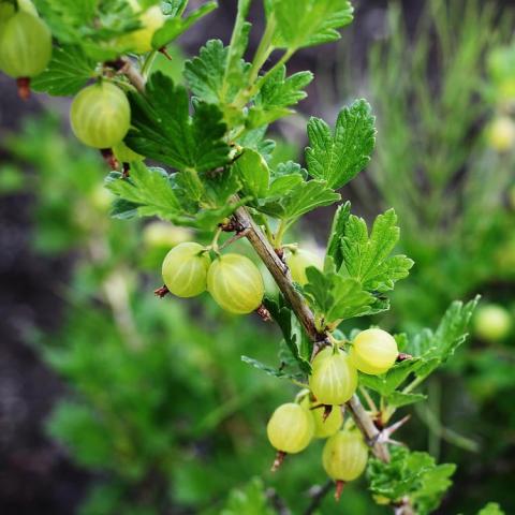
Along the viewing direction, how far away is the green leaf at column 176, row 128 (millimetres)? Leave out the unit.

278

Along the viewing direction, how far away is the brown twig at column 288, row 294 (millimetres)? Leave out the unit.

299

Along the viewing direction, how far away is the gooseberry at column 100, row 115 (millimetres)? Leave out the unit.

268

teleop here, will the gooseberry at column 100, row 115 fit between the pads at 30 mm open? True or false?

true

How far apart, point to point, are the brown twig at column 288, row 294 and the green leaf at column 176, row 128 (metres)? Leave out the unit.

0.06

